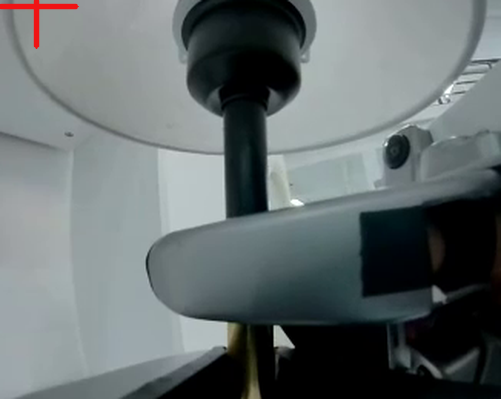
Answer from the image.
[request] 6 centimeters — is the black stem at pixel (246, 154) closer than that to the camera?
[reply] No.
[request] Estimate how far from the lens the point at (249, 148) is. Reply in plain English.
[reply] Relative to the camera, the point at (249, 148) sits at a depth of 9.0 centimeters.
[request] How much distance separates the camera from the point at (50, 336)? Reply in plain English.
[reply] By my estimate, the point at (50, 336) is 26.3 centimeters from the camera.
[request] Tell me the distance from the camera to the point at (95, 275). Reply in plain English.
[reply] From where the picture was taken, the point at (95, 275) is about 29.0 centimeters away.
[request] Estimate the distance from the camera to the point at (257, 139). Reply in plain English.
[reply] Relative to the camera, the point at (257, 139) sits at a depth of 9.2 centimeters.
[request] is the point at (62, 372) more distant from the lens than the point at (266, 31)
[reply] Yes.
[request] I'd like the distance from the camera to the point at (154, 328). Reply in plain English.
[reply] In camera coordinates, the point at (154, 328) has a depth of 23.0 centimeters.
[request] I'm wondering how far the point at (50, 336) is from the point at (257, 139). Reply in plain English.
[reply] From the point at (257, 139) to the point at (50, 336) it is 44.0 centimeters.
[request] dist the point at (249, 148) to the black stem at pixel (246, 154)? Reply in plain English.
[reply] The real-world distance between the point at (249, 148) and the black stem at pixel (246, 154) is approximately 0.3 centimeters.
